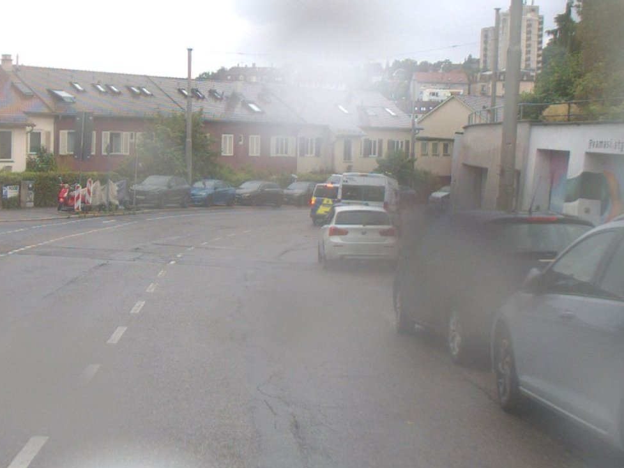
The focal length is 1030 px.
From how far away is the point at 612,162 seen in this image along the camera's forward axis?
1937cm

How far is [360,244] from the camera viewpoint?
23487 mm

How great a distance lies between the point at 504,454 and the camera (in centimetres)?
650

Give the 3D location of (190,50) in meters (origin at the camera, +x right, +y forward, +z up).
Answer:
(-7.06, 59.34, 10.20)

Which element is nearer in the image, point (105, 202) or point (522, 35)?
point (522, 35)

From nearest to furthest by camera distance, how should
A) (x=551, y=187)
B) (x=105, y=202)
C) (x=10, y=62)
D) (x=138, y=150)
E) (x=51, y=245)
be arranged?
(x=551, y=187)
(x=51, y=245)
(x=105, y=202)
(x=138, y=150)
(x=10, y=62)

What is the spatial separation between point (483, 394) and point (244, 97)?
71.7 meters

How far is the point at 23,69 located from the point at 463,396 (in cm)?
6149

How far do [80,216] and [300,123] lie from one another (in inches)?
1523

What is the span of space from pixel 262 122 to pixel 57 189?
103ft

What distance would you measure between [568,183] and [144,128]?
49797mm

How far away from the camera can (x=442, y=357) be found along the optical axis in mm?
10491

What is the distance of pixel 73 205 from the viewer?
146ft

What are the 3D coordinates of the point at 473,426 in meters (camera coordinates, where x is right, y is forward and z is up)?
(1.10, 7.23, -1.26)

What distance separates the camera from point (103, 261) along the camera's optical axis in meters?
22.2

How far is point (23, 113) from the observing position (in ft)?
197

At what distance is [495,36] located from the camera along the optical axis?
2075 inches

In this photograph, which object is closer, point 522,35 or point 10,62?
point 522,35

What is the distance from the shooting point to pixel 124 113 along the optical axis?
66.9m

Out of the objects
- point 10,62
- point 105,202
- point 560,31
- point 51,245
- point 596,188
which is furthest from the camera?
point 10,62

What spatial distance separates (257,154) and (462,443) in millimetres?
70912

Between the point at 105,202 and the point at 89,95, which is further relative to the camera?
the point at 89,95

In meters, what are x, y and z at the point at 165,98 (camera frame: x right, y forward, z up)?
(-10.40, 72.48, 9.20)
